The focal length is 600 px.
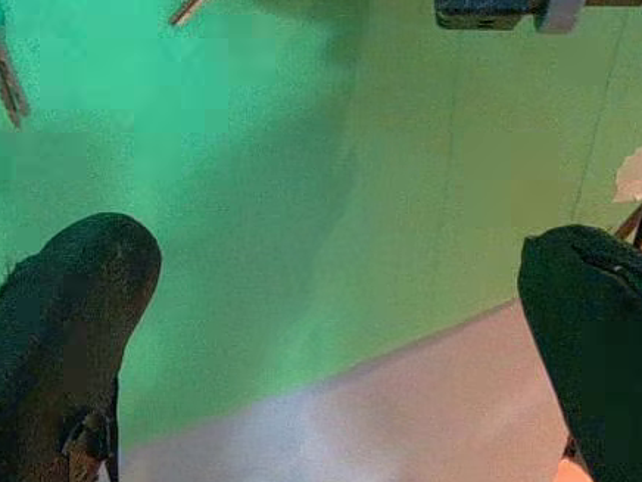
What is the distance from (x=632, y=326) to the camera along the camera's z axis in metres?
0.076

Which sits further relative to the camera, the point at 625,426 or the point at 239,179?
the point at 239,179

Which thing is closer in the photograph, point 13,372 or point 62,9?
point 13,372

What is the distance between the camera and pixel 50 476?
6.7 cm

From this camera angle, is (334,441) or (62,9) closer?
(62,9)

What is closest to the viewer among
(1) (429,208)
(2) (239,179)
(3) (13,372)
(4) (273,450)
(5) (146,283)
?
(3) (13,372)

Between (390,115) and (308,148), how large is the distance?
0.159ft

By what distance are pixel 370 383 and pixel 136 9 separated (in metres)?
0.313

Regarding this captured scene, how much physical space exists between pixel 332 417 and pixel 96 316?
395mm

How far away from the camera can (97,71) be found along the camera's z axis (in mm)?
233

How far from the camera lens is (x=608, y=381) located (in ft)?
0.260

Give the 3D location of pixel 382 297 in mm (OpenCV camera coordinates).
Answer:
(39, 36, 396)

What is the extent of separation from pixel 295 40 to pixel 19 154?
12.8 cm

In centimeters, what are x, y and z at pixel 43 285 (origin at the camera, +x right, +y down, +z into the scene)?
(-3.5, 0.6, 7.3)

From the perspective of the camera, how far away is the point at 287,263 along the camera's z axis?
34.0cm

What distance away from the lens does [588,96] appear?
1.252ft

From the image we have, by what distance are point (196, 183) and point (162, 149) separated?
0.026 metres

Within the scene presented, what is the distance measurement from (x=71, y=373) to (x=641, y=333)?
0.067 m

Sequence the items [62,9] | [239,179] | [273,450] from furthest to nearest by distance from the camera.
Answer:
[273,450] > [239,179] > [62,9]

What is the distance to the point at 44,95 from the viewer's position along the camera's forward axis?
22.9cm

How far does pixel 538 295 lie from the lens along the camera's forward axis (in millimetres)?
99

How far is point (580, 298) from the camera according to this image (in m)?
0.087

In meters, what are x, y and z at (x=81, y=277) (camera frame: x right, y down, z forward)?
(-0.031, 0.005, 0.076)
